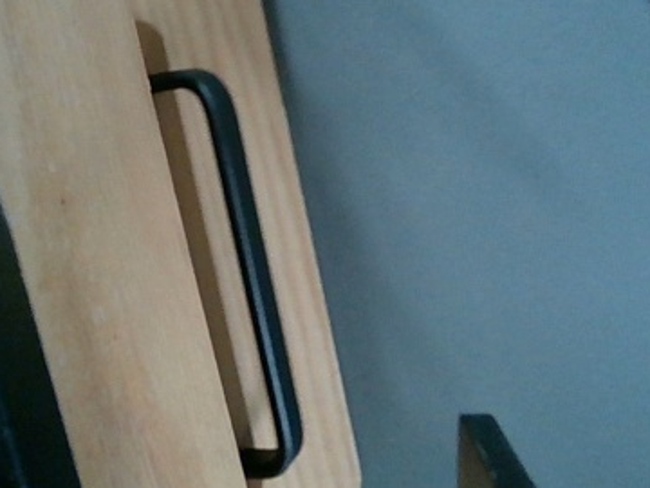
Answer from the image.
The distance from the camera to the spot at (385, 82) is 0.361 meters.
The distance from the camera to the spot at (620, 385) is 0.366 meters.
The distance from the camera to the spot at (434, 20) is 0.342 meters.
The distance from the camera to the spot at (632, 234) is 0.341 meters.
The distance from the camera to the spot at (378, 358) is 0.413 meters.
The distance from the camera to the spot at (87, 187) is 0.198 meters.
